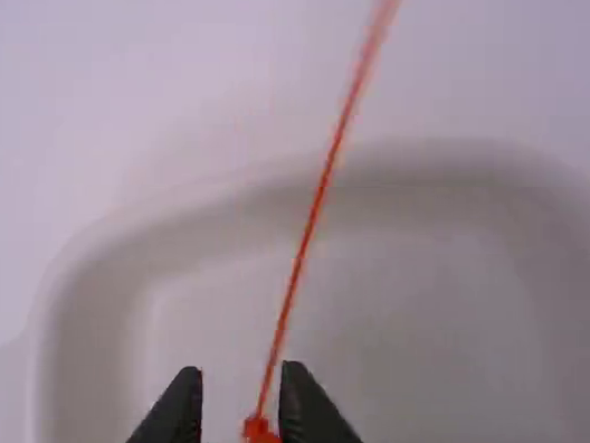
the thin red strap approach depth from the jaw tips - 1.8 inches.
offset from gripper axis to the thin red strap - 0.3 inches to the right; 2.9 inches down.
